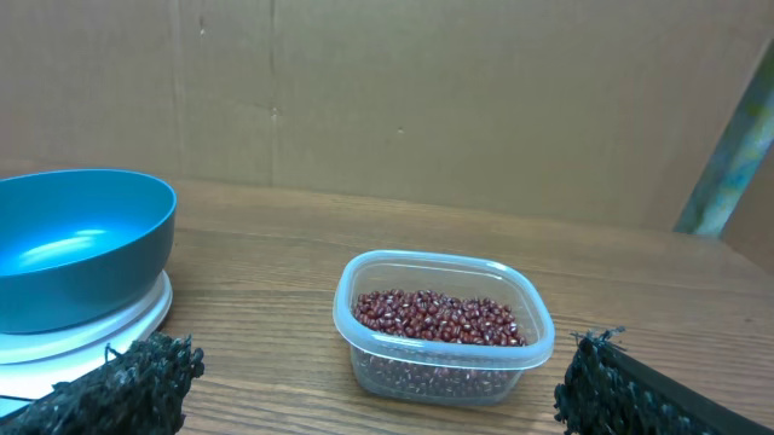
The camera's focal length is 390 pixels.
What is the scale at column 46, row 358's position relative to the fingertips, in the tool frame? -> 22.8 centimetres to the left / 12.6 centimetres down / 12.6 centimetres forward
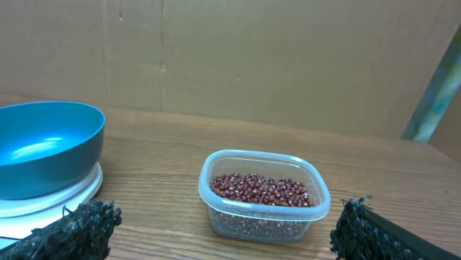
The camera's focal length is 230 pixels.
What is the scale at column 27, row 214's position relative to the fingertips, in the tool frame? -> 22.9 centimetres to the left / 12.7 centimetres down / 12.6 centimetres forward
